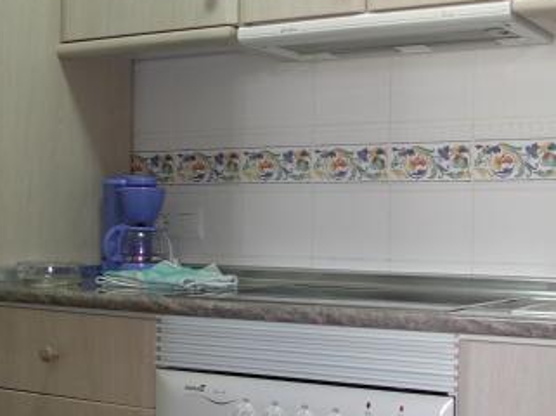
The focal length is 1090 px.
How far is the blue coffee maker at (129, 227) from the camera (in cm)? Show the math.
Opposite edges: (132, 174), (132, 265)
Real size ≈ 22.5 cm
Apparent size = 265 − 174 = 91 px
Distance = focal length × real size / apparent size = 1090 × 22.5 / 91 = 269.5 cm
